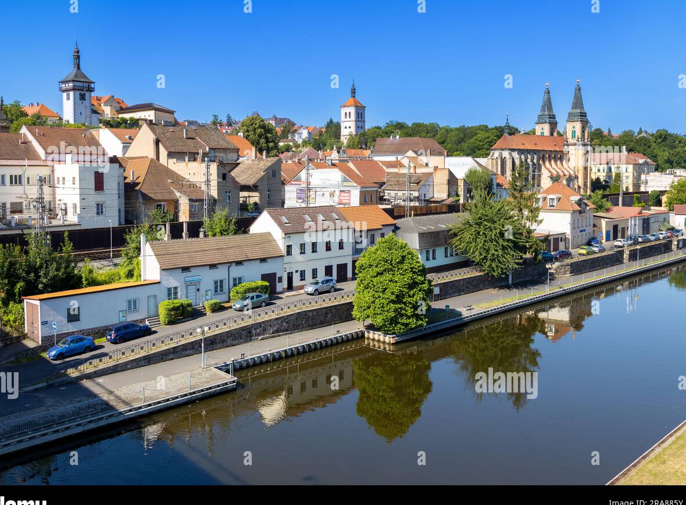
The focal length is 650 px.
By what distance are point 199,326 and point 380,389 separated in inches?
388

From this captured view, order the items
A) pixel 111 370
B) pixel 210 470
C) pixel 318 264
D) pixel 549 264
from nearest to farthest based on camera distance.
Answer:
pixel 210 470, pixel 111 370, pixel 318 264, pixel 549 264

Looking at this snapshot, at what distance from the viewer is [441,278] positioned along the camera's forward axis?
46.5m

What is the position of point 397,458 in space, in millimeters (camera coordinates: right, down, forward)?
(1972, 7406, 23271)

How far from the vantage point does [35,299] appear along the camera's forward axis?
30.2 m

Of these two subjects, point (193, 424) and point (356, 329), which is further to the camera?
point (356, 329)

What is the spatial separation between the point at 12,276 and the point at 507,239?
109 feet

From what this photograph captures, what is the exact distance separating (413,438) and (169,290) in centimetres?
1664

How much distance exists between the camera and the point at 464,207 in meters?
60.8

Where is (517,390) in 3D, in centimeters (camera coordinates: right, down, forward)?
(831, 656, 3086)

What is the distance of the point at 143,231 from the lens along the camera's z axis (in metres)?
40.1

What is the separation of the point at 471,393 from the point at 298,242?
53.5 ft

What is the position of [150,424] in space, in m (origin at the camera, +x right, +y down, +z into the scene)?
(-7.49, 6.69, 25.11)

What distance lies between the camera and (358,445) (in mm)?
24319

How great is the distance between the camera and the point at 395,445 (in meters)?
24.4

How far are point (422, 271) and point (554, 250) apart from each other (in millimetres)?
29895

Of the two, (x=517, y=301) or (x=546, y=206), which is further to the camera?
(x=546, y=206)

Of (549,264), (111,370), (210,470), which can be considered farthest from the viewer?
(549,264)

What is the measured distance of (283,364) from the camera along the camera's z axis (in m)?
33.1

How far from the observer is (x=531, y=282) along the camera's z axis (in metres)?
52.8

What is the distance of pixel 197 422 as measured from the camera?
25564 millimetres

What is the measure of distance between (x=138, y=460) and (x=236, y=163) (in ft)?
153

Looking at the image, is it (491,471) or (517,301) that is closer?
(491,471)
